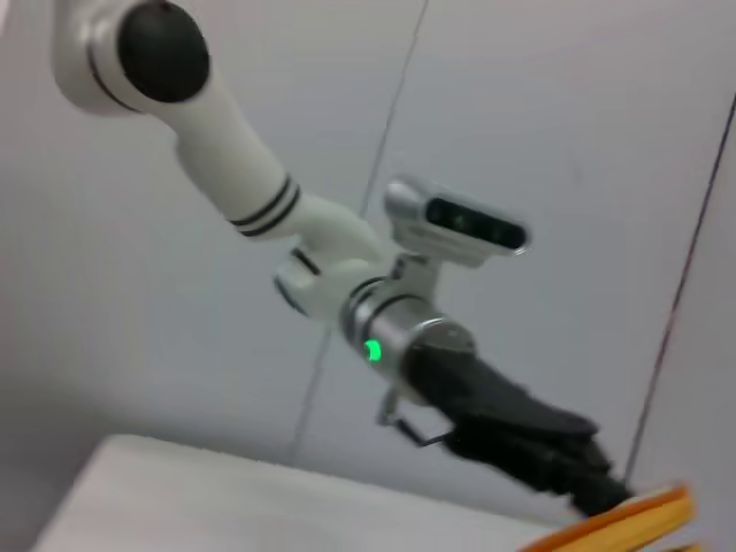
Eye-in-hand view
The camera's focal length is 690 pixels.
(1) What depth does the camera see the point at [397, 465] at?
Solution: ~87.0 centimeters.
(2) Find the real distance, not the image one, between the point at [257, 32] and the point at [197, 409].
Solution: ~44.0 centimeters.
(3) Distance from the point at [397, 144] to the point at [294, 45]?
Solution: ~16.3 centimeters.
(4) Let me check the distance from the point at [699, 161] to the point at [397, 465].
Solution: ~54.8 centimeters.
